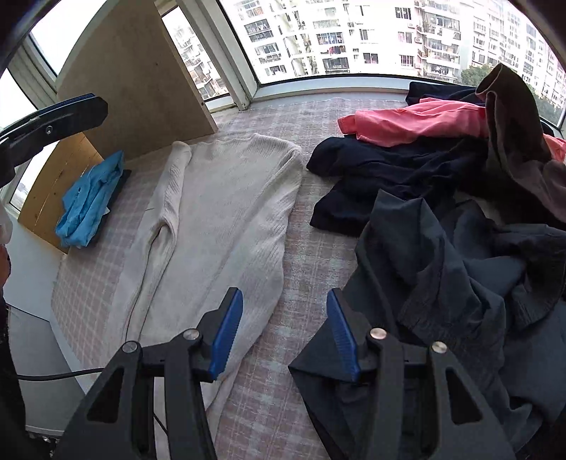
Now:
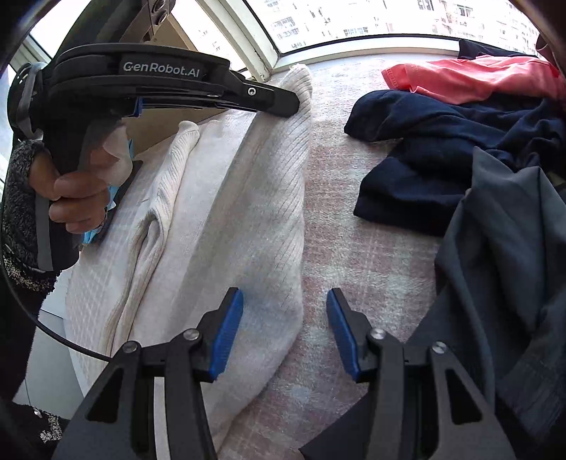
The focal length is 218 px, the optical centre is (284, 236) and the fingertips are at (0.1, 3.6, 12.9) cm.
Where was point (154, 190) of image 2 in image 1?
[160, 202]
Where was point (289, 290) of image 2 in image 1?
[274, 274]
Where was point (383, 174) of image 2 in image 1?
[330, 200]
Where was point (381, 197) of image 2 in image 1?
[327, 215]
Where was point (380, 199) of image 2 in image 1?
[326, 216]
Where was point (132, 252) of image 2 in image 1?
[145, 252]
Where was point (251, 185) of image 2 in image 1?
[243, 203]
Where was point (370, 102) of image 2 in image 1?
[326, 149]
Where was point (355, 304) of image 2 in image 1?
[311, 275]
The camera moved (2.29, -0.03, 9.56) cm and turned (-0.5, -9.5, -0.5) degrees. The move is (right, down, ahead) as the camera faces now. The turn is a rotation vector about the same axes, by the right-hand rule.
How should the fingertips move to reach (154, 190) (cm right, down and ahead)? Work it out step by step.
In image 1: (160, 202)
Lens distortion: large, but it mostly cancels out here
Without the rotation = (160, 202) rotated by (0.5, 9.5, 0.5) degrees = (204, 202)
Shift in x = 204 - 154 = 50 px
Pixels from centre = 204 - 284 = -80 px
Depth = (focal length * move right - pixels from centre * move ahead) / shift = (218 * 2.29 - (-80) * 9.56) / 50 = (499.22 - (-764.8)) / 50 = 1264.02 / 50 = 25.3 cm
Right of the camera ≈ -17.5 cm
Down from the camera ≈ -6.1 cm
From the fingertips = (right, down, depth) - fingertips = (-17.5, -6.1, 25.3) - (0.1, 3.6, 12.9) = (-17.6, -9.7, 12.4) cm
Would the fingertips close on that exact spot? no
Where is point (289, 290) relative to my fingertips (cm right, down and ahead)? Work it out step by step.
In image 1: (274, 274)
Lens distortion: small
Without the rotation = (274, 274) rotated by (0.5, 9.5, 0.5) degrees = (310, 272)
Shift in x = 310 - 289 = 21 px
Pixels from centre = 310 - 284 = 26 px
Depth = (focal length * move right - pixels from centre * move ahead) / shift = (218 * 2.29 - 26 * 9.56) / 21 = (499.22 - 248.56) / 21 = 250.66 / 21 = 11.9 cm
Right of the camera = (x - centre x) * depth / focal length = (289 - 284) * 11.9 / 218 = 0.3 cm
Down from the camera = (y - centre y) * depth / focal length = (290 - 236) * 11.9 / 218 = 2.9 cm
From the fingertips = (right, down, depth) - fingertips = (0.3, 2.9, 11.9) - (0.1, 3.6, 12.9) = (0.2, -0.7, -1.0) cm
Would the fingertips close on that exact spot? yes
